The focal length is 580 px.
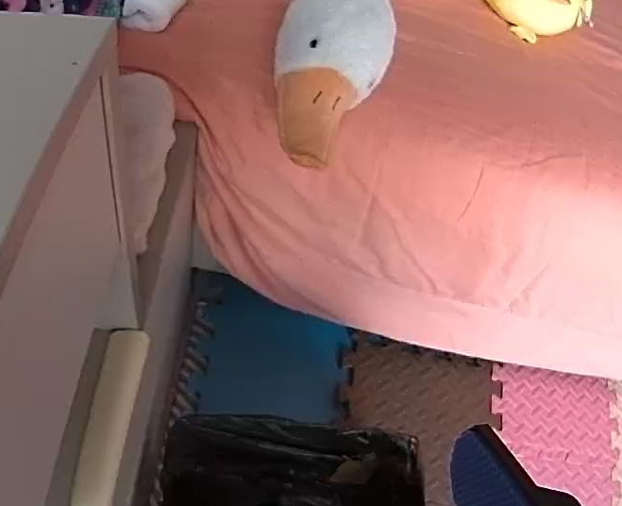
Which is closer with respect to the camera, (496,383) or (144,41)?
(144,41)

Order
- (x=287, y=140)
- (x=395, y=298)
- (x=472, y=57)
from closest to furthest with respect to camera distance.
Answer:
(x=287, y=140)
(x=472, y=57)
(x=395, y=298)

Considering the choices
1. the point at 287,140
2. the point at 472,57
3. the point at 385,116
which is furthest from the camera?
the point at 472,57

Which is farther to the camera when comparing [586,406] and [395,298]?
[586,406]

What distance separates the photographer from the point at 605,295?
834 mm

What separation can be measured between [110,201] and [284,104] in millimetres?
323

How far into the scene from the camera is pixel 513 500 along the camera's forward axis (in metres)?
0.09

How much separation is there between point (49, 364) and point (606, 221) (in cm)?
73.6

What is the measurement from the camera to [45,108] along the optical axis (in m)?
0.22

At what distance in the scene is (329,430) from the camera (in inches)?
27.73

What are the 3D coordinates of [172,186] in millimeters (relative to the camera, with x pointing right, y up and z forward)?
(-151, 74, 625)

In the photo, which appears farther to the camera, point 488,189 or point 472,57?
point 472,57

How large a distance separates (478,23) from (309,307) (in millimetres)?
536

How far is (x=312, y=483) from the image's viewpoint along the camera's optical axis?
2.716 ft

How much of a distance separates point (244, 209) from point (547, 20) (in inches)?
23.39

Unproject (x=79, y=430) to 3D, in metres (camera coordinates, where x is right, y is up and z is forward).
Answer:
(-0.194, -0.152, 0.452)

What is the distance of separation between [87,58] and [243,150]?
45.1cm

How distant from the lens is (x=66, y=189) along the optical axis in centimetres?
24.5

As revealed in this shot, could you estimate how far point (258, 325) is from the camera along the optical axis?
1.02 m

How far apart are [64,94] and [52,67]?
0.073 ft

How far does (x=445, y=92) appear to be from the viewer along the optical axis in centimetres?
73.7

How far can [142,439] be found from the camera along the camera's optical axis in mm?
588

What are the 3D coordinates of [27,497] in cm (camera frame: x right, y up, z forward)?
(-13.8, -12.3, 24.7)
